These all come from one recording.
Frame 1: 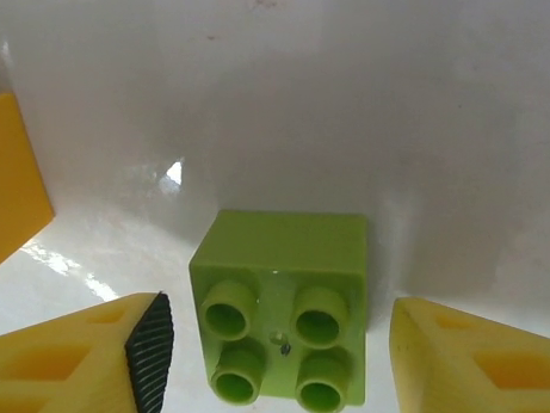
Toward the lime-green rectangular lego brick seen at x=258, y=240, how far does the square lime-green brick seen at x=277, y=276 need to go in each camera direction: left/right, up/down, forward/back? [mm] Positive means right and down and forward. (-4, -4, 8)
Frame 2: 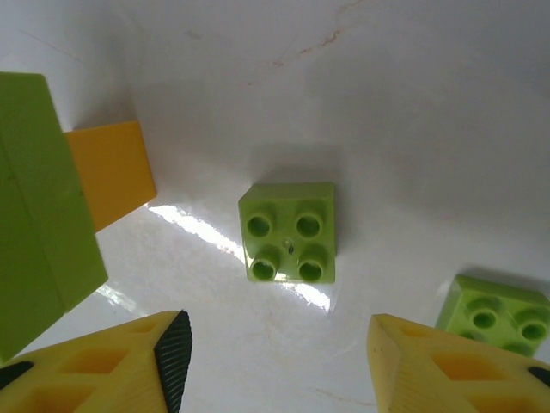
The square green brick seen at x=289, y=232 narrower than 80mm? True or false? True
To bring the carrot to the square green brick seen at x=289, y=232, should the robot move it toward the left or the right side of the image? right
